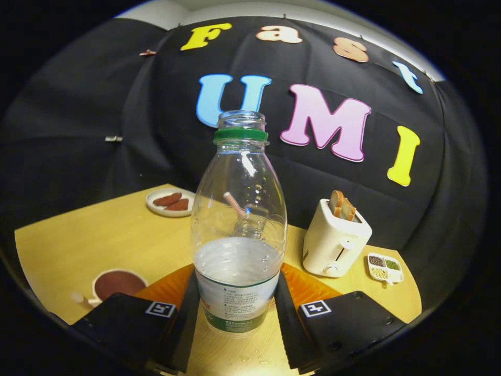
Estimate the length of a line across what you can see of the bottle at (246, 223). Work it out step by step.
True span ≈ 5.9 cm
Edge pixels: (190, 223), (286, 223)
Span in pixels = 286 - 190 = 96 px
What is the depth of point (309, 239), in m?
0.409
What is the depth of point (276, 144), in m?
0.608
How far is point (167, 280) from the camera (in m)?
0.105
